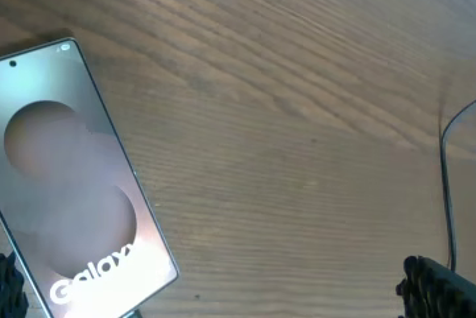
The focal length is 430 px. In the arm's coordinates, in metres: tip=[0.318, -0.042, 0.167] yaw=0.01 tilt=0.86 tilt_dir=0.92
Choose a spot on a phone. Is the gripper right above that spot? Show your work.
Phone: at (24, 106)
Where the gripper would land: (38, 236)
Gap right in the picture ≈ -0.013 m
Gap up in the picture ≈ 0.069 m
Picture right, in the arm's axes = (cos(yaw), sin(yaw)) = (cos(0.01), sin(0.01)) = (1.000, 0.010)
Picture up, in the arm's axes = (-sin(yaw), cos(yaw)) = (-0.010, 1.000)
Move = gap right × picture right + gap up × picture up = -0.013 × (1.000, 0.010) + 0.069 × (-0.010, 1.000) = (-0.014, 0.069) m
New position = tip + move = (0.318, -0.042) + (-0.014, 0.069) = (0.304, 0.027) m
Length of the move = √((-0.014)² + 0.069²) = 0.070 m
Lined up (within 0.02 m)? 0.070 ≥ 0.02, so no
